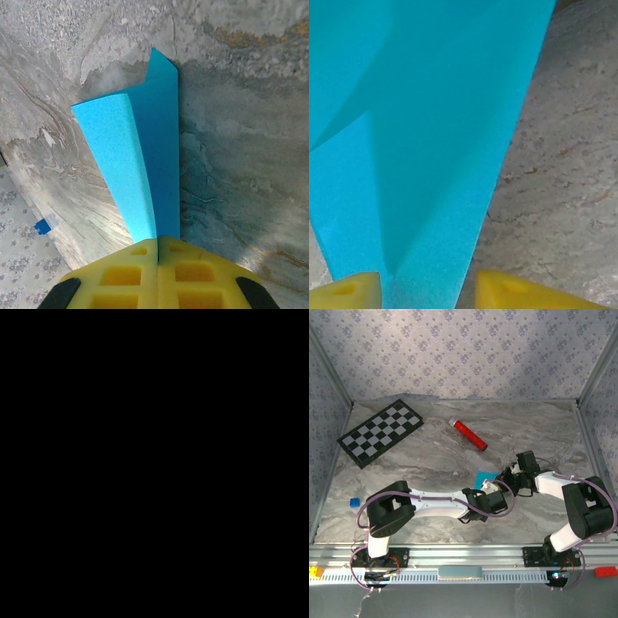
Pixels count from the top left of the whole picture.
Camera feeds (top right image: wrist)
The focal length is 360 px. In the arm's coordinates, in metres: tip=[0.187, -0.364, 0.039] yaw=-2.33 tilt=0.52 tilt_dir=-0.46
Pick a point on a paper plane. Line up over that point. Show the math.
Paper plane: pixel (416, 99)
Where the gripper would land: (433, 275)
Gap right in the image ≈ -0.004 m
Gap up in the image ≈ 0.052 m
Image right, in the arm's axes = (cos(yaw), sin(yaw)) = (cos(-2.33), sin(-2.33)) = (-0.688, -0.725)
Image up, in the arm's axes = (-sin(yaw), cos(yaw)) = (0.725, -0.688)
Move = gap right × image right + gap up × image up = -0.004 × (-0.688, -0.725) + 0.052 × (0.725, -0.688) = (0.040, -0.033) m
Goal = tip + move = (0.187, -0.364) + (0.040, -0.033) = (0.227, -0.397) m
Distance to move = √(0.040² + (-0.033)²) = 0.052 m
Already lined up (within 0.02 m)? 0.052 ≥ 0.02, so no
